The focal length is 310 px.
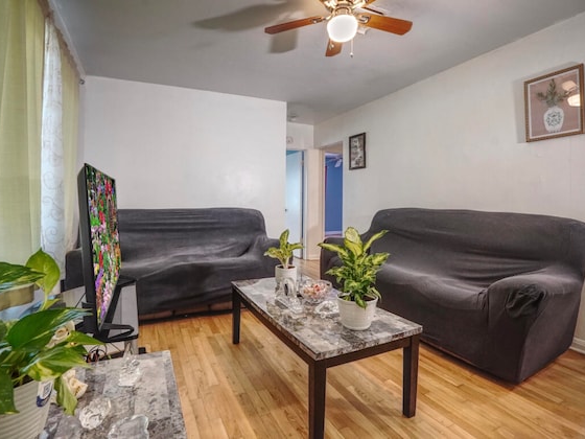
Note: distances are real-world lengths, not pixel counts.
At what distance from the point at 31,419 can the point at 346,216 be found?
434cm

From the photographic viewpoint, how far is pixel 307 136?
5381mm

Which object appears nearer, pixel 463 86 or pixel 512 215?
pixel 512 215

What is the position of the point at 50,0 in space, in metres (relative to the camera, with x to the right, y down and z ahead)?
(-1.62, -1.47, 2.02)

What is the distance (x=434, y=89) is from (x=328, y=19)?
186 centimetres

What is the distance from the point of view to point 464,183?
301 cm

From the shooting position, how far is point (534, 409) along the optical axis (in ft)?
5.19

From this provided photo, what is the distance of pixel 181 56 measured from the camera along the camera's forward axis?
2.87 m

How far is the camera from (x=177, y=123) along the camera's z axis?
3.72m

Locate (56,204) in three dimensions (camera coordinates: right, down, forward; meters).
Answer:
(-1.61, -0.10, 2.07)

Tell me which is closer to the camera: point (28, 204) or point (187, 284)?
point (28, 204)

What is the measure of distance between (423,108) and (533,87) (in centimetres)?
108

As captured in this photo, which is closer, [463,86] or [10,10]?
[10,10]

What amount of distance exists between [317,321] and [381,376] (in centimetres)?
68

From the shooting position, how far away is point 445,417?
59.7 inches

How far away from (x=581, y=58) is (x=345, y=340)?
2.61m

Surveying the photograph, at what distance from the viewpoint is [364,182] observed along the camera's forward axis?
4.28 metres

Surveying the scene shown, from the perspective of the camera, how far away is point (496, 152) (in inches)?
108

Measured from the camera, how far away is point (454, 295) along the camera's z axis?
6.70 feet

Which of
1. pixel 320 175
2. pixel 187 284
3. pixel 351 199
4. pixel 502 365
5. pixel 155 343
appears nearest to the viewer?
pixel 502 365

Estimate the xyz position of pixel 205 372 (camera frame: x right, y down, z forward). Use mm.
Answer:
(-539, 942, 1877)

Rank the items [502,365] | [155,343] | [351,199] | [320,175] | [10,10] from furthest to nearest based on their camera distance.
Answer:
[320,175] → [351,199] → [155,343] → [502,365] → [10,10]

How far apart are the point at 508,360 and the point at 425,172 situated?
2.12m
